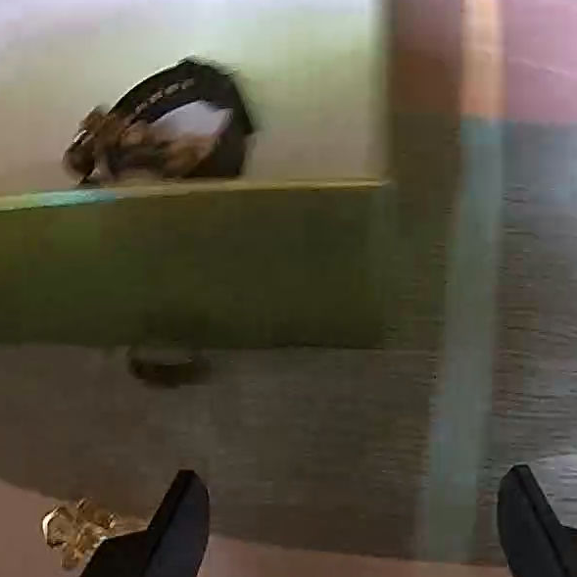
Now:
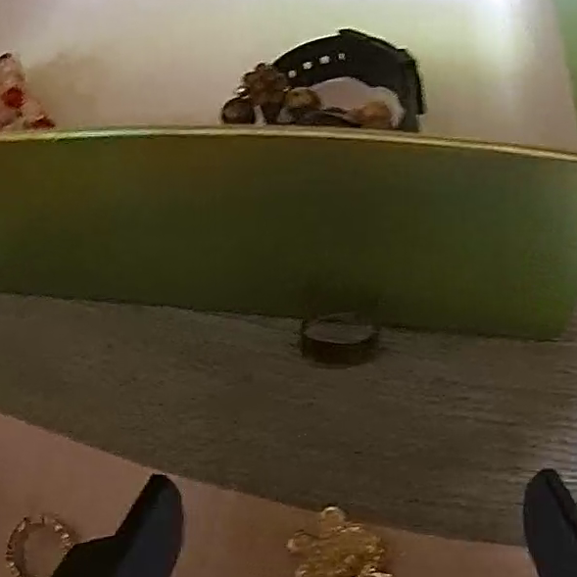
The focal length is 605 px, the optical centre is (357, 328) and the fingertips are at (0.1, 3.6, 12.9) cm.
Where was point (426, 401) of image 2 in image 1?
[257, 415]
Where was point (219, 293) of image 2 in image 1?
[70, 329]
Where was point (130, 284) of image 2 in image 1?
out of view
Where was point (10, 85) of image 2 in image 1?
out of view
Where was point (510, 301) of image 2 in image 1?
[323, 316]
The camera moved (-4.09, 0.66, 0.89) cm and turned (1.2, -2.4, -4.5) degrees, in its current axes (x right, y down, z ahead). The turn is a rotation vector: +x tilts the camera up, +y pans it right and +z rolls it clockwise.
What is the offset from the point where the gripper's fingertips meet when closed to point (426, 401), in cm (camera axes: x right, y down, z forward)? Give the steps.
In image 1: (257, 415)
Lens distortion: small
With the camera's turn undone = (257, 415) rotated by (-1.2, 2.4, 4.5) degrees = (276, 420)
Parallax in x = 276 - 426 = -150 px
Pixels from centre = 276 - 357 = -81 px
Depth = (focal length * move right - pixels from centre * move ahead) / parallax = (605 * (-4.09) - (-81) * 0.89) / (-150) = (-2474.45 - (-72.09)) / (-150) = -2402.36 / (-150) = 16.0 cm
Right of the camera = (x - centre x) * depth / focal length = (426 - 357) * 16.0 / 605 = 1.8 cm
Down from the camera = (y - centre y) * depth / focal length = (401 - 328) * 16.0 / 605 = 1.9 cm
From the fingertips = (right, down, depth) - fingertips = (1.8, 1.9, 16.0) - (0.1, 3.6, 12.9) = (1.7, -1.7, 3.1) cm
Would closing now pinch that exact spot? no
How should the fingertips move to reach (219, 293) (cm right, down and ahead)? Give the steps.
In image 1: (70, 329)
Lens distortion: too large to triangulate
Depth by eye ~ 15.6 cm
Right of the camera = (x - centre x) * depth / focal length = (219 - 357) * 15.6 / 605 = -3.6 cm
Down from the camera = (y - centre y) * depth / focal length = (293 - 328) * 15.6 / 605 = -0.9 cm
From the fingertips = (right, down, depth) - fingertips = (-3.6, -0.9, 15.6) - (0.1, 3.6, 12.9) = (-3.7, -4.5, 2.7) cm
Would closing now pinch that exact spot? no
